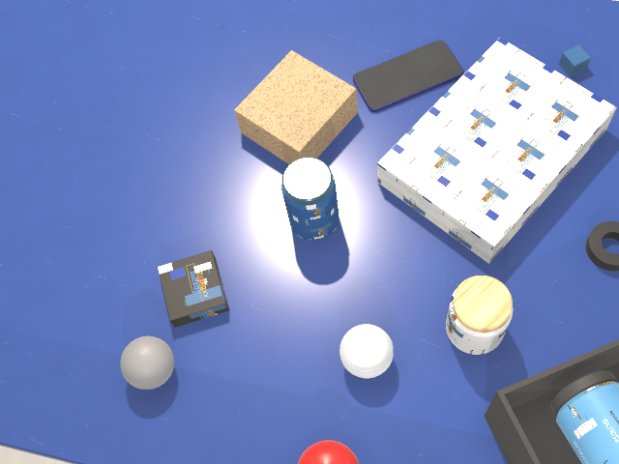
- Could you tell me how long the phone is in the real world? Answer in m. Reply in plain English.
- It's 0.155m long.
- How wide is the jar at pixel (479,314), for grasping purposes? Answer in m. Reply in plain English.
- It measures about 0.071m.
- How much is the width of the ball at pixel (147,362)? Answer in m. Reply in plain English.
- About 0.064m across.
